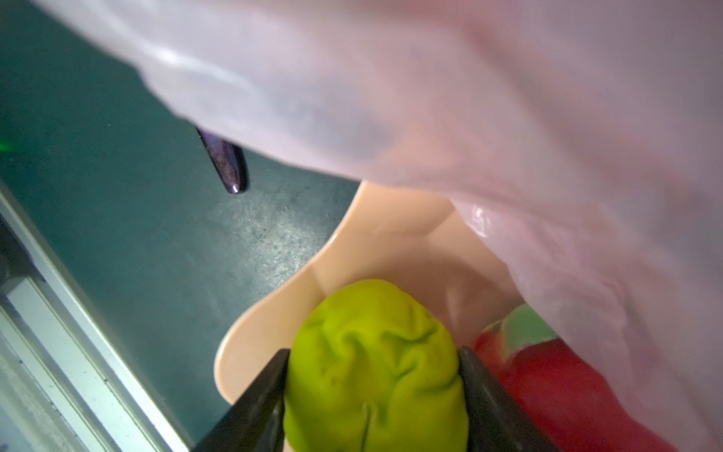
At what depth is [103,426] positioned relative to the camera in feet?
0.573

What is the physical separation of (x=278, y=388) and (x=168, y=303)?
0.463ft

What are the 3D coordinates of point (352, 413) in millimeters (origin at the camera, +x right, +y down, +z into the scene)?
(-5, 52, 73)

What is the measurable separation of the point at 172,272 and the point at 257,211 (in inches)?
2.78

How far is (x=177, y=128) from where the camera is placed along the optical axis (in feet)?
0.533

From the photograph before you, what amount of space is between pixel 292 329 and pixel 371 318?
4.8 centimetres

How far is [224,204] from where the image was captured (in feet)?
0.537

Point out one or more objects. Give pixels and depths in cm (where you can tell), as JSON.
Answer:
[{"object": "knobbly green fruit", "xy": [375, 376]}, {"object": "peach bowl", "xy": [274, 313], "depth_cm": 10.6}]

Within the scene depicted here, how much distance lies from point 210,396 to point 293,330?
11.6 centimetres

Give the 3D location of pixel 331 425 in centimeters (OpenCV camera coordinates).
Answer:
(-1.1, 5.4, 7.1)

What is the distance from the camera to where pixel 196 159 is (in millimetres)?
163

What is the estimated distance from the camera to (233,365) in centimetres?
10.1

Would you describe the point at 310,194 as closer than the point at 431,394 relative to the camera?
No

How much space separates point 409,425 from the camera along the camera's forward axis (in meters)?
0.072

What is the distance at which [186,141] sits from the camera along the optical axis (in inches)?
6.41

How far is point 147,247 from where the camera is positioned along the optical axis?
16.8cm

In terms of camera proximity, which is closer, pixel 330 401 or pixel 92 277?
pixel 330 401
